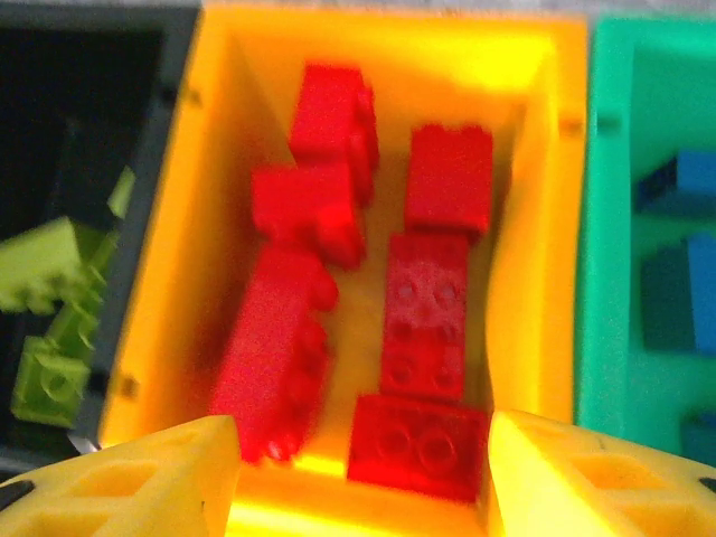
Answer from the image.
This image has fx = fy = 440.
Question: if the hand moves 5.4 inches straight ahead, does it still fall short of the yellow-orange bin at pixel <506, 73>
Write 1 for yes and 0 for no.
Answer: 0

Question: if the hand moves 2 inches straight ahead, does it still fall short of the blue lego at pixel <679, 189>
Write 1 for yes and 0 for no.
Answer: 1

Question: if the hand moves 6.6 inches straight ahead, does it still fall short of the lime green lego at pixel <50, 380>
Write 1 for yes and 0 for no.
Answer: 0

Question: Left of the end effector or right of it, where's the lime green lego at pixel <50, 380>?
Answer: left

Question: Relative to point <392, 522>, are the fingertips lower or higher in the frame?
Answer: higher

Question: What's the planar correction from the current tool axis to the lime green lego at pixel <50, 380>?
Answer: 5.1 inches to the left / 1.9 inches down

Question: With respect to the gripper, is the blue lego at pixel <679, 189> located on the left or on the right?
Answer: right

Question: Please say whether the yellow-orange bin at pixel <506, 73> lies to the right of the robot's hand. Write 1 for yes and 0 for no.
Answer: 1

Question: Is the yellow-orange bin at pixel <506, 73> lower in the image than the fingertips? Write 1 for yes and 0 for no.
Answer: 0

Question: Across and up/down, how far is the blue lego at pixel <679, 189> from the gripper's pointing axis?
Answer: 4.6 inches to the right / 1.2 inches up

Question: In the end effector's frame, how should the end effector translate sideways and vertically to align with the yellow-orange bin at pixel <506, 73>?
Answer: 1.8 inches to the right / 2.7 inches up

